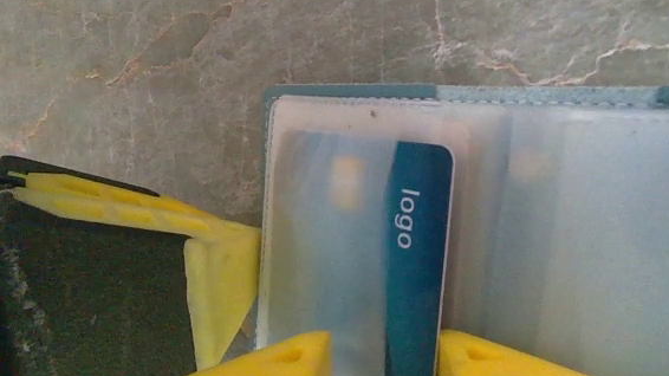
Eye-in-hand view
[INFO] TCP aim correction toward the blue card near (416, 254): right by 0.7 centimetres, then up by 1.6 centimetres
[INFO] forward gap from the jaw tips along the approach axis to the blue card: 1.1 centimetres
